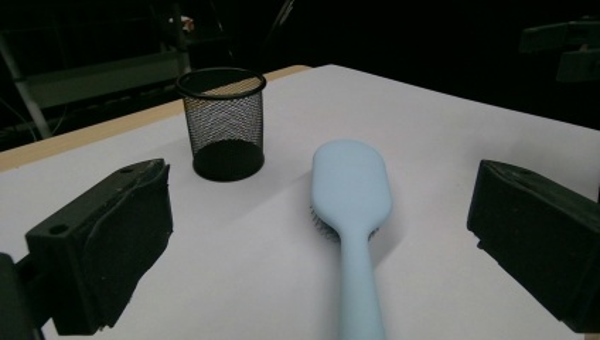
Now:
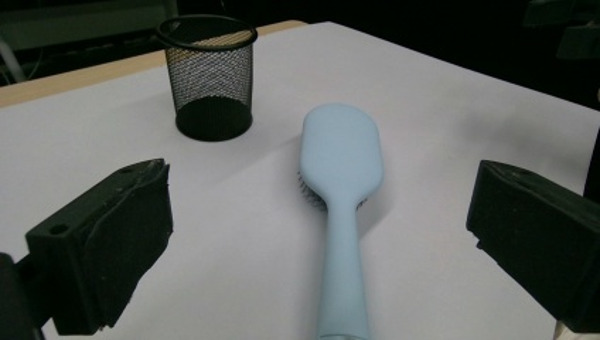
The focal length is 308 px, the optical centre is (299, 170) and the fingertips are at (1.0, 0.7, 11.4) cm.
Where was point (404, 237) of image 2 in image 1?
[417, 264]
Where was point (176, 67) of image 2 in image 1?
[193, 115]
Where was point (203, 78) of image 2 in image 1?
[217, 124]
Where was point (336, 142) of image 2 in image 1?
[344, 175]
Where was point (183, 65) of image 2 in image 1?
[199, 113]
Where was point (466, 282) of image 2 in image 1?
[482, 306]
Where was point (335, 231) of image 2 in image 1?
[349, 261]
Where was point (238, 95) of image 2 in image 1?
[250, 137]
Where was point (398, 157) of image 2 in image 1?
[406, 188]
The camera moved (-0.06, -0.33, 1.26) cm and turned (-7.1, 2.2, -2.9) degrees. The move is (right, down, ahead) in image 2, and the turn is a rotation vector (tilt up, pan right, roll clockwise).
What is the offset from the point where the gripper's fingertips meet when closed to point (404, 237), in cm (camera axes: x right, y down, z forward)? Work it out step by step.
Same point in image 1: (417, 264)
Lens distortion: small
Without the rotation = (417, 264) rotated by (7.1, -2.2, 2.9) degrees = (397, 228)
Disparity in y = 228 − 237 = -9 px, too small to triangulate
Depth by eye ≈ 25.0 cm
Right of the camera = (x − centre x) × depth / focal length = (404 − 299) × 25.0 / 308 = 8.5 cm
Down from the camera = (y − centre y) × depth / focal length = (237 − 170) × 25.0 / 308 = 5.4 cm
From the fingertips = (right, down, depth) − fingertips = (8.5, 5.4, 25.0) − (1.0, 0.7, 11.4) = (7.5, 4.7, 13.6) cm
Between the fingers? no
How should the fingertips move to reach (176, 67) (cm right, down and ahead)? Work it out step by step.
Same point in image 1: (193, 115)
Lens distortion: small
Without the rotation = (193, 115) rotated by (7.1, -2.2, 2.9) degrees = (180, 67)
Disparity in x = 180 − 176 = 4 px, too small to triangulate
Depth by eye ≈ 27.0 cm
Right of the camera = (x − centre x) × depth / focal length = (176 − 299) × 27.0 / 308 = -10.8 cm
Down from the camera = (y − centre y) × depth / focal length = (67 − 170) × 27.0 / 308 = -9.0 cm
From the fingertips = (right, down, depth) − fingertips = (-10.8, -9.0, 27.0) − (1.0, 0.7, 11.4) = (-11.8, -9.7, 15.6) cm
Between the fingers? no
